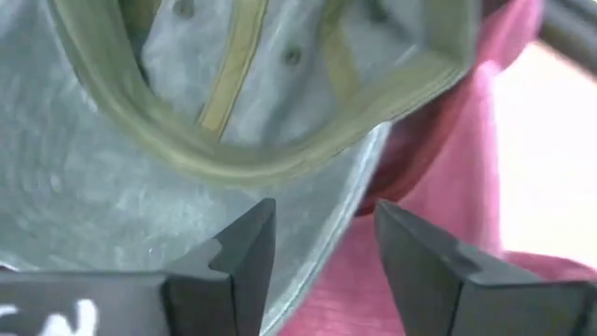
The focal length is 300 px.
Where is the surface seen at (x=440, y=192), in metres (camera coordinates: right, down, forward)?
(0.069, 0.012, 0.146)

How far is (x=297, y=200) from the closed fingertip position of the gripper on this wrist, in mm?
45

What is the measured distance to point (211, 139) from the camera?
0.572 feet

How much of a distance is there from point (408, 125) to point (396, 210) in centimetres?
8.4

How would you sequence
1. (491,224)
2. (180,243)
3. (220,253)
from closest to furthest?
(220,253) < (491,224) < (180,243)

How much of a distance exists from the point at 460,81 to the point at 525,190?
0.299ft

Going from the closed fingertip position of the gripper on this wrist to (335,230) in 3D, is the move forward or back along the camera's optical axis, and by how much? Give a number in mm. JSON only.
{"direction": "forward", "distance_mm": 25}

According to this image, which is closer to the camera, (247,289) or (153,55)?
(247,289)

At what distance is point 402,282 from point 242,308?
4.6 cm

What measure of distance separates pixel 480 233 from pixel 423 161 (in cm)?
4.4

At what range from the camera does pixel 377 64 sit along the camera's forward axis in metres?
0.174

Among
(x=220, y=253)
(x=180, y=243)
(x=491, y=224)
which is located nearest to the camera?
(x=220, y=253)

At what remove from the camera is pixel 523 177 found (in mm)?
186

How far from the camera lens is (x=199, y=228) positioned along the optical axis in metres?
0.162

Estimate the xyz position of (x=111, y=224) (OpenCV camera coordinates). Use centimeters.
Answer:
(-10.3, 3.1, 16.7)

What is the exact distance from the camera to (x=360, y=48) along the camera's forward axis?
0.583ft

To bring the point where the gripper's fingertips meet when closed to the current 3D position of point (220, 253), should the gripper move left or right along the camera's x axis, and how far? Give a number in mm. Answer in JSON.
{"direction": "left", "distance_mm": 27}

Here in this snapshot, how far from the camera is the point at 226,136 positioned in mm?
175

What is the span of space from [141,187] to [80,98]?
5.8 cm

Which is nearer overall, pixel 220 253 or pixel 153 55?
pixel 220 253

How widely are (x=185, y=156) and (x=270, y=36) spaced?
82 millimetres

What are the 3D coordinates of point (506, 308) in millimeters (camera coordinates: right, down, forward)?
(34, 23, 49)

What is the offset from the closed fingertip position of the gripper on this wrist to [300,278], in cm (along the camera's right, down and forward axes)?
(-0.9, 3.1, 2.6)

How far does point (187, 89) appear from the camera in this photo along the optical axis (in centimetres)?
17.4

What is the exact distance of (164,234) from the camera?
16.3 centimetres

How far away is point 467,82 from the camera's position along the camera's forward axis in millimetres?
144

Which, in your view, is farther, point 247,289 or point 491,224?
point 491,224
